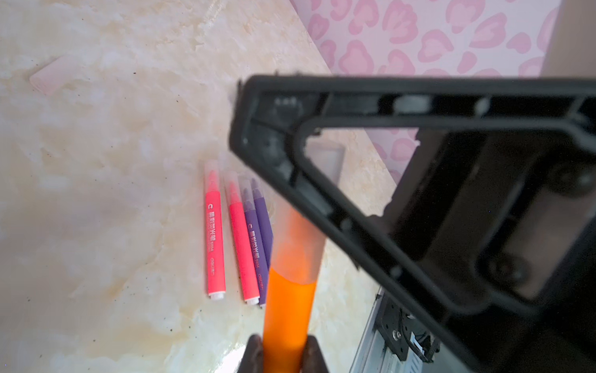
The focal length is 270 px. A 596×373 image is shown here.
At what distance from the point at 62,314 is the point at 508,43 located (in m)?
0.76

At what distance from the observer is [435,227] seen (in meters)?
0.08

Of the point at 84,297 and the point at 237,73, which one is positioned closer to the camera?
the point at 84,297

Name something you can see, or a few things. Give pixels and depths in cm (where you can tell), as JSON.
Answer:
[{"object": "cap", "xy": [298, 244]}, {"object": "orange pen", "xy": [286, 319], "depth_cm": 7.5}, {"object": "table", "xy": [33, 208], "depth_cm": 17.0}]

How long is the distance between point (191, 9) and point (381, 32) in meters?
0.44

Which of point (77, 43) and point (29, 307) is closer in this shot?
point (29, 307)

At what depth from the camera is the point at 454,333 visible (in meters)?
0.07

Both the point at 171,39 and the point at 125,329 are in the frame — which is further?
the point at 171,39

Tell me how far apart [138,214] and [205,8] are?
32.6 cm

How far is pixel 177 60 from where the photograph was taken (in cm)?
31.9

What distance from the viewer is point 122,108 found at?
0.804 feet

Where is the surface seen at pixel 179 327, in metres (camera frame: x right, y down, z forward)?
(-0.097, 0.107, 0.206)

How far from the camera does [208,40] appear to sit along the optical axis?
376mm

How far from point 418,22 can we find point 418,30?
15 millimetres

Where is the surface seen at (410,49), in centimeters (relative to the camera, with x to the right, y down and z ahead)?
(24.9, -28.4, 62.6)

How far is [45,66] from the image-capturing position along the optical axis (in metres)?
0.21

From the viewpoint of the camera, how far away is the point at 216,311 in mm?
233

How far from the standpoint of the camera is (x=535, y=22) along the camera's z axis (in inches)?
20.76
